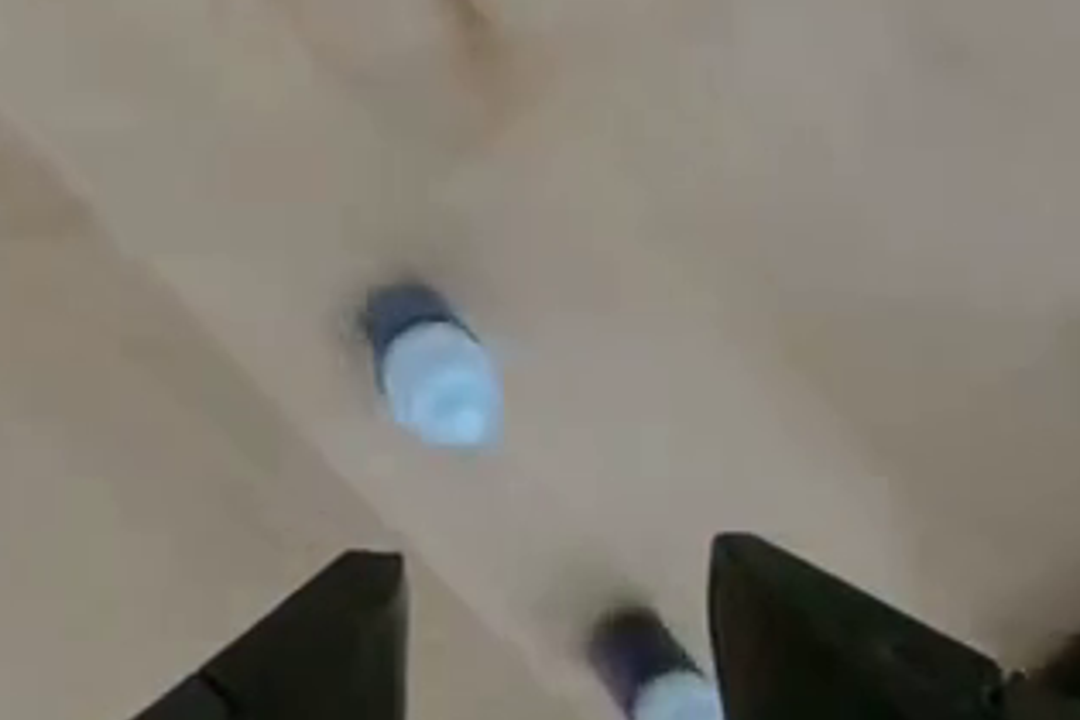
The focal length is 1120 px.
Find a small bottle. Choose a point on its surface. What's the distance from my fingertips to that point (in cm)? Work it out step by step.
Where the fingertips would meet: pixel (558, 576), depth ≈ 10.9 cm
Small bottle: pixel (430, 361), depth ≈ 20.1 cm
Ahead = object depth − fingertip depth = 20.1 − 10.9 = 9.2 cm
Right of the fingertips ≈ -1.4 cm
Down from the fingertips ≈ -2.3 cm
Distance = √(ahead² + right² + down²) = √(9.2² + (-1.4)² + (-2.3)²) = 9.6 cm
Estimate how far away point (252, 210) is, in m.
0.201
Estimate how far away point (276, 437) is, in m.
0.218
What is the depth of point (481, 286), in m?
0.217
